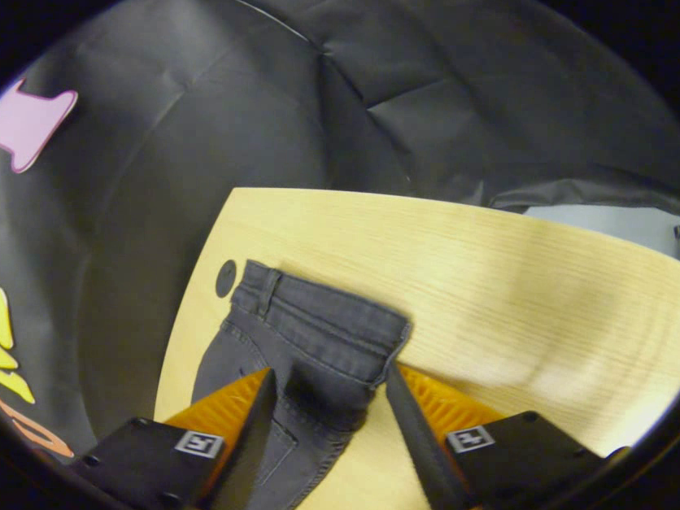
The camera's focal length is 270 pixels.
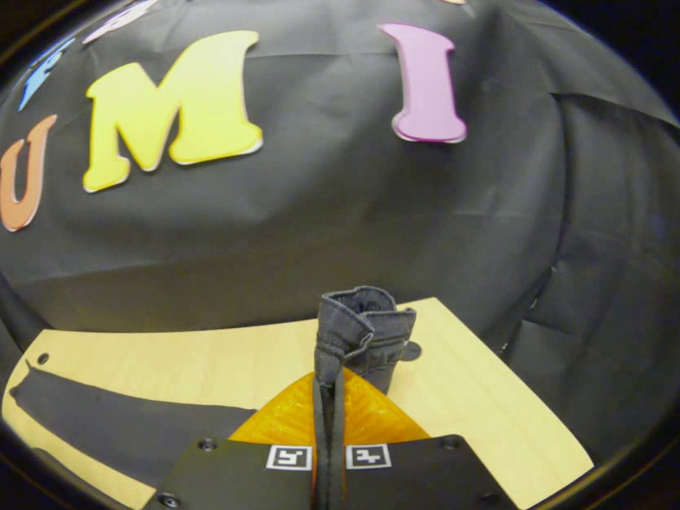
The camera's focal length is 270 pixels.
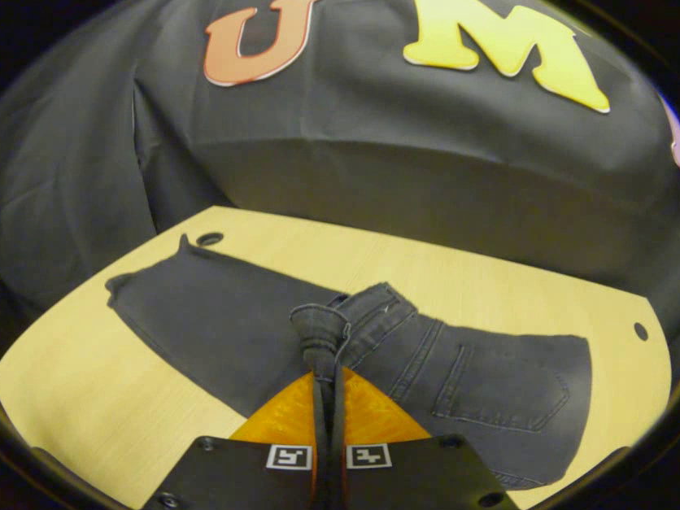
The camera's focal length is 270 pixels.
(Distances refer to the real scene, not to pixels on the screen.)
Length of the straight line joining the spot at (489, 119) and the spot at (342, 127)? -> 27.8 centimetres
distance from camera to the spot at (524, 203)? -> 42.3 centimetres
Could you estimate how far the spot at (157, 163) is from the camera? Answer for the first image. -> 35.1 centimetres
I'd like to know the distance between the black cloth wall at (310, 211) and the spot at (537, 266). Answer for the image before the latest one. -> 63.7 centimetres
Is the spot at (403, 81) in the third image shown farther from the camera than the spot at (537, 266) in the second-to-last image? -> No
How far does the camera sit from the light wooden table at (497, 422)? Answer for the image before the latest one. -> 24.0 centimetres
